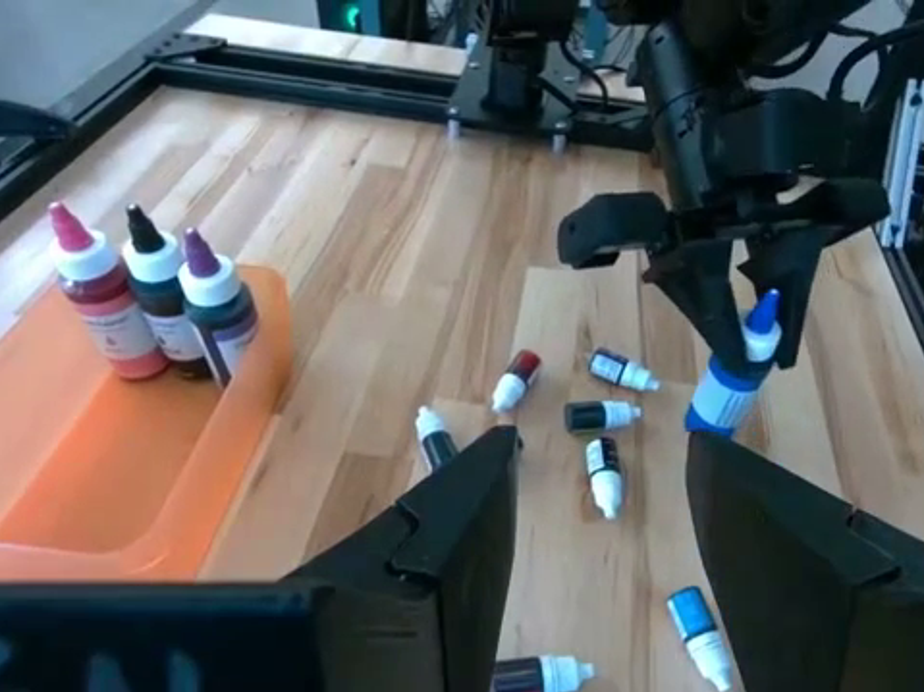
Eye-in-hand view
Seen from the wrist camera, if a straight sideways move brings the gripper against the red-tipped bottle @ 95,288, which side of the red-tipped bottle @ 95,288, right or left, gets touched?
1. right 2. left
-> 1
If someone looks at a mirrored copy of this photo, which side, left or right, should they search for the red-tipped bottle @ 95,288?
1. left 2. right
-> 2
